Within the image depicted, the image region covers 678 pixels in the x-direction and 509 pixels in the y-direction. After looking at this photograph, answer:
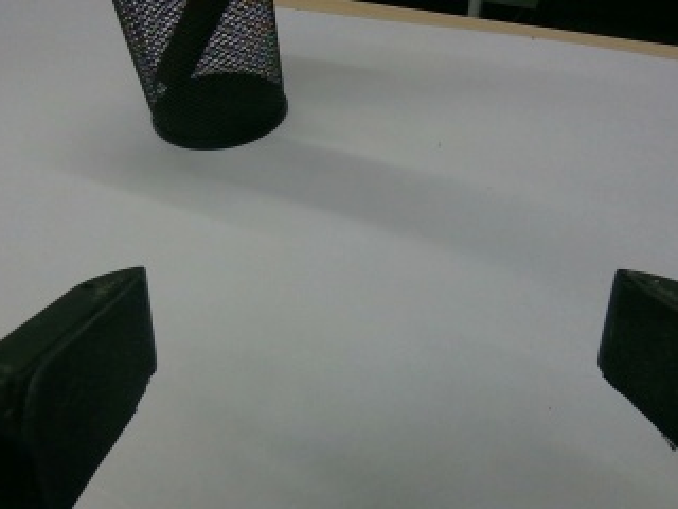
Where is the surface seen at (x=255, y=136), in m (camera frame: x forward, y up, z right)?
(0.265, 0.068, -0.048)

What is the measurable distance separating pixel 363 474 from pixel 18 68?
1.228 feet

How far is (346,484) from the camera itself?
139 millimetres

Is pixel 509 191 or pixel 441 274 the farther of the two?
pixel 509 191

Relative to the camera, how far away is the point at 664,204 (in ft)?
0.73

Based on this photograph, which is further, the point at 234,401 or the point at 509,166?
the point at 509,166

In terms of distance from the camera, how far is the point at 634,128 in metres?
0.27

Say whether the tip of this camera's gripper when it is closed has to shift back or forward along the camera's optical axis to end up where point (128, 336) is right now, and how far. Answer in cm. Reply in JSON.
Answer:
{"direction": "back", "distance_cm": 3.5}

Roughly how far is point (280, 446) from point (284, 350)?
0.04 metres

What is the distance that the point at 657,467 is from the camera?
0.14 meters

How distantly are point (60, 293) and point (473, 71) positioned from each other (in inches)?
11.18

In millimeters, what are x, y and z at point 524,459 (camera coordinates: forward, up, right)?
(143, -63, 57)

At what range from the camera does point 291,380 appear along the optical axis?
16.2 cm

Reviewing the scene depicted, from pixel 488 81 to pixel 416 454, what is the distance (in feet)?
0.83

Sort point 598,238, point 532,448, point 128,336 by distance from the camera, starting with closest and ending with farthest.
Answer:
point 128,336, point 532,448, point 598,238

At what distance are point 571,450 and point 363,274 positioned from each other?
97 millimetres

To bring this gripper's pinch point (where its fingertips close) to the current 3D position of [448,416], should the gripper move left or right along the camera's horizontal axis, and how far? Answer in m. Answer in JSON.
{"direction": "right", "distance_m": 0.028}

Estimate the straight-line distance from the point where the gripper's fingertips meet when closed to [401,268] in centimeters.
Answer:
8.7

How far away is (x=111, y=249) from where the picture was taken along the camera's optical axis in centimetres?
20.8

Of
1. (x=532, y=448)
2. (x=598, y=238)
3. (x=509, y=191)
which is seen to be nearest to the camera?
(x=532, y=448)

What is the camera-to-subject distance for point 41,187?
0.24 meters

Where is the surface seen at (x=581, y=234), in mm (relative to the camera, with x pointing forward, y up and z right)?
(209, 9, 110)

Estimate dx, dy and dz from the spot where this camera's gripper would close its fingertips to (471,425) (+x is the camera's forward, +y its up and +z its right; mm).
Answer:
(38, -49, 36)

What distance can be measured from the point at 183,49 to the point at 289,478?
0.634ft

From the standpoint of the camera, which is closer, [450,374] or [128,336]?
[128,336]

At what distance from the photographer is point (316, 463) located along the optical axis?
0.469 feet

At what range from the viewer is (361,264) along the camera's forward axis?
0.20 meters
